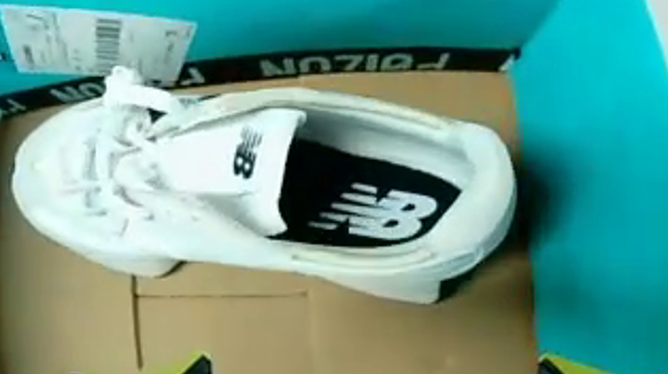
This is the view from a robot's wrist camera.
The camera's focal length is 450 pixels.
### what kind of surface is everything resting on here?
it's resting on plain brown cardboard.

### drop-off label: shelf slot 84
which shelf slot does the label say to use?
the label says shelf slot 84.

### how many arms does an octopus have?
an octopus has eight arms.

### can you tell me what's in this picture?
a white lace-up sneaker with a dark insole is sitting on brown cardboard, with bright blue-green panels and a black strip of lettering around it.

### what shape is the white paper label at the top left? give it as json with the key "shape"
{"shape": "rectangle"}

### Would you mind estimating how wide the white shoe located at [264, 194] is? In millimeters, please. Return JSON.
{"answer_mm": 70}

